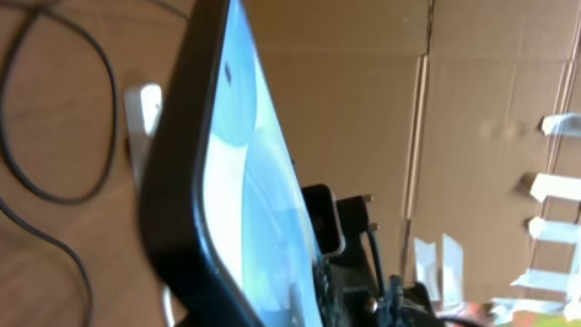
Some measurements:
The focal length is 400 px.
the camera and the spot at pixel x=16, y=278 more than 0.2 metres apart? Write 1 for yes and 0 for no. 1
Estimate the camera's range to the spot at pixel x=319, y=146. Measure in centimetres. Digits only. 92.5
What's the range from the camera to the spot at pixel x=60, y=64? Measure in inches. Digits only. 15.5
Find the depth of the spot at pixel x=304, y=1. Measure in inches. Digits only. 32.9
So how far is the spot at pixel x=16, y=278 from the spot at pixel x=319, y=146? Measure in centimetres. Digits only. 66.1
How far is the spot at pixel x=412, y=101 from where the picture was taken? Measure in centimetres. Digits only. 86.8
